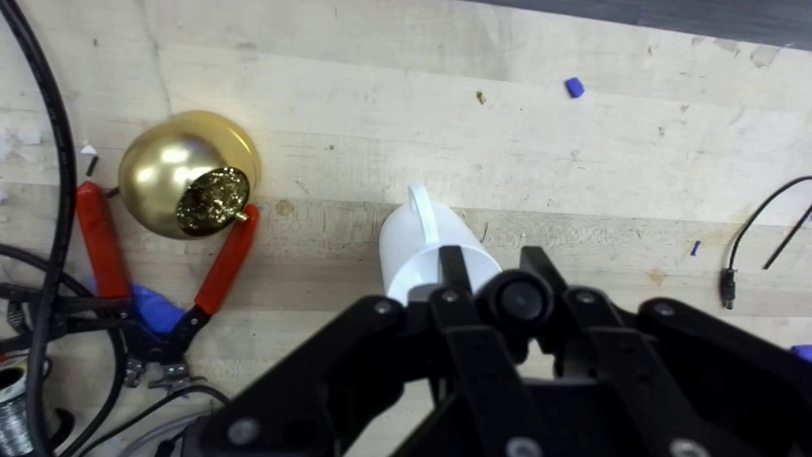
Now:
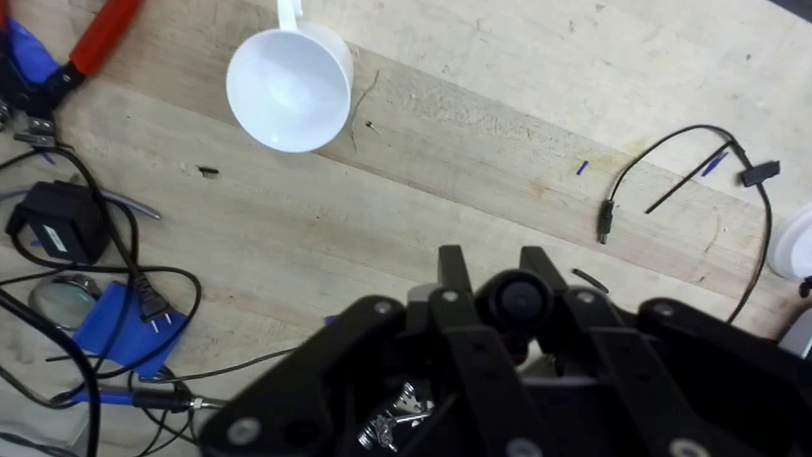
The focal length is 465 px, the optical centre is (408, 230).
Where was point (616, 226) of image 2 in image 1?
[739, 289]
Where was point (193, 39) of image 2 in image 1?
[307, 248]
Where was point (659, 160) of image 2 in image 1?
[767, 219]
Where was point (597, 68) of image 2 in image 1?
[692, 159]
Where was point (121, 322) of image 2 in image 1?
out of view
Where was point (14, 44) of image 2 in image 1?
[139, 306]
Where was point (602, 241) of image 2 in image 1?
[729, 306]
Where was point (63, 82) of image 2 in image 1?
[191, 325]
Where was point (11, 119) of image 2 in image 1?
[144, 372]
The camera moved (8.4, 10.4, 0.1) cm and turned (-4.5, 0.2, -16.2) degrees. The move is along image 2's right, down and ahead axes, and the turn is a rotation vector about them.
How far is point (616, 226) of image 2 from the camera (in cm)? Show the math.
Same point in image 1: (739, 289)
Lens distortion: small
With the camera's turn undone = (739, 289) rotated by (4.5, -0.2, 16.2) degrees = (708, 341)
Shift in y = 341 - 226 = 115 px
Pixels from centre = 341 - 230 = 111 px
Depth = (focal length * move down - pixels from centre * move ahead) / shift = (465 * 10.4 - 111 * 0.1) / 115 = (4836 - 11.1) / 115 = 4824.9 / 115 = 42.0 cm
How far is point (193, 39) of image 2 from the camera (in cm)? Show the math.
Same point in image 1: (307, 248)
Lens distortion: small
With the camera's turn undone = (307, 248) rotated by (4.5, -0.2, 16.2) degrees = (309, 183)
Shift in y = 183 - 39 = 144 px
Pixels from centre = 183 - 230 = -47 px
Depth = (focal length * move down - pixels from centre * move ahead) / shift = (465 * 10.4 - (-47) * 0.1) / 144 = (4836 - (-4.7)) / 144 = 4840.7 / 144 = 33.6 cm
